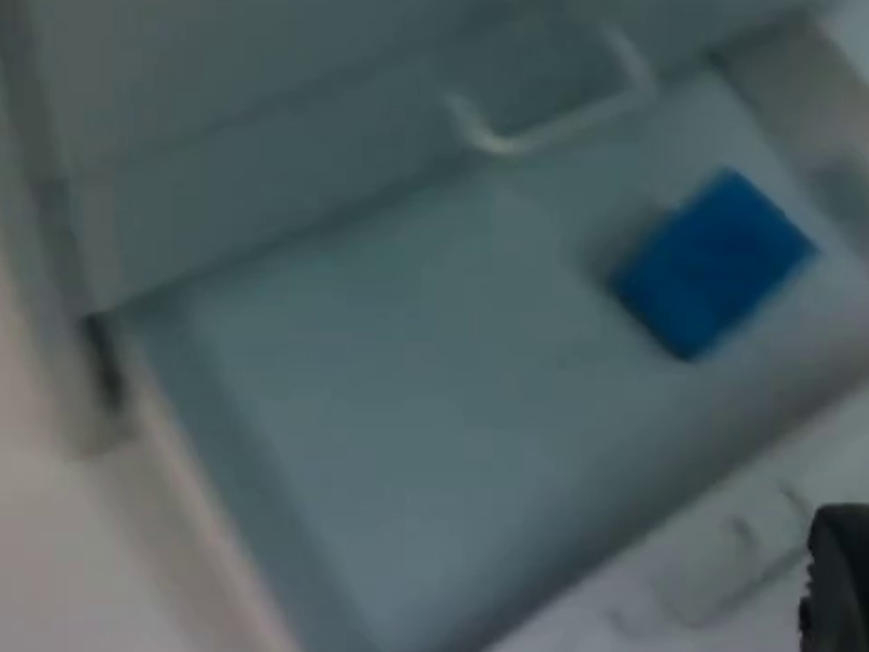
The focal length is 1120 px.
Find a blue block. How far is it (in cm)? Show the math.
Pixel: (720, 254)
Edge pixels: (646, 327), (773, 204)
Apparent size = sqrt((773 - 646)**2 + (327 - 204)**2) = 177 px
True size ~ 7.4 cm
Depth = focal length * true size / apparent size = 1120 * 7.4 / 177 = 46.8 cm
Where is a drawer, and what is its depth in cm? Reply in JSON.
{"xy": [198, 17], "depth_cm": 25.8}
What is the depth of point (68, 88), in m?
0.25
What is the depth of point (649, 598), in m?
0.41
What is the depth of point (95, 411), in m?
0.39
